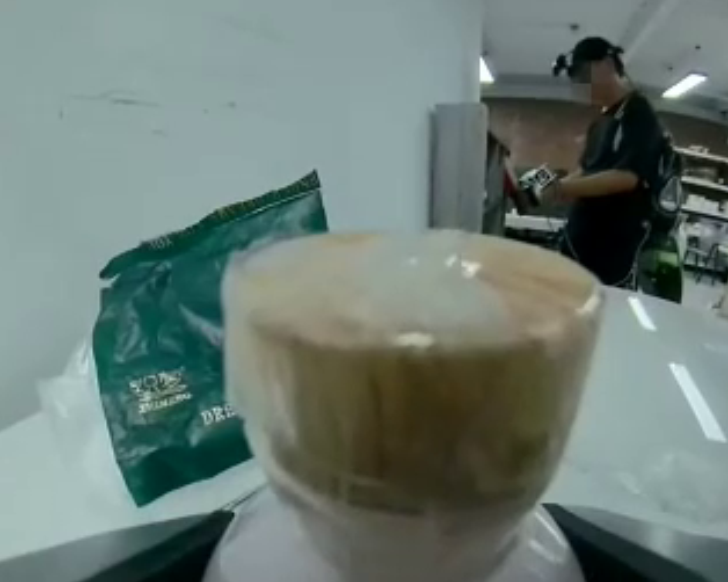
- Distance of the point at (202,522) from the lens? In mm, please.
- 78 mm
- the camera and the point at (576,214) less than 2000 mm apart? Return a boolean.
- True
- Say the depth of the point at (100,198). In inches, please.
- 9.2 in
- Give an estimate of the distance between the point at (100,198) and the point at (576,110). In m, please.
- 5.870 m
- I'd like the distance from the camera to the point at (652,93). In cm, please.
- 336.1 cm
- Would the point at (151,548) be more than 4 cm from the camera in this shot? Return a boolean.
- True
